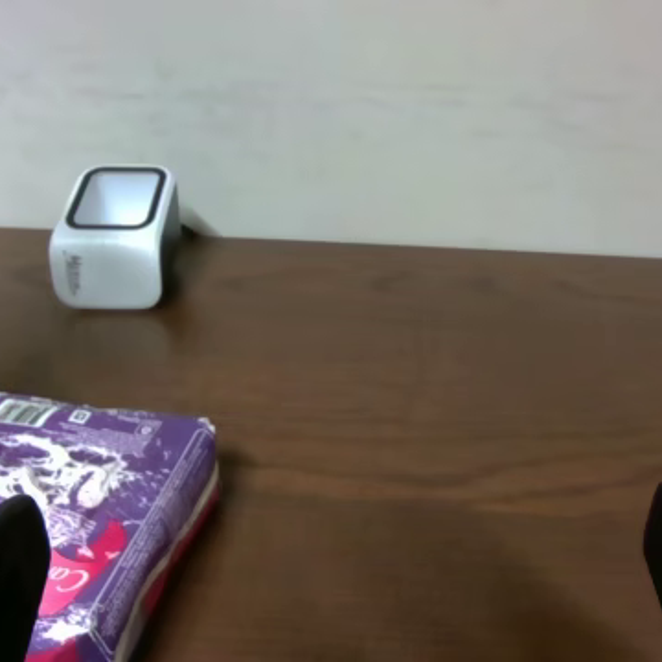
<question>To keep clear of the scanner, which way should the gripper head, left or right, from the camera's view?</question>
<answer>right</answer>
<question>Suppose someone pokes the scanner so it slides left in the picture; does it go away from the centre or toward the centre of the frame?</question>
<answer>away from the centre</answer>
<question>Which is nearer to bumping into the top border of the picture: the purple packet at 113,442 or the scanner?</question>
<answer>the scanner</answer>
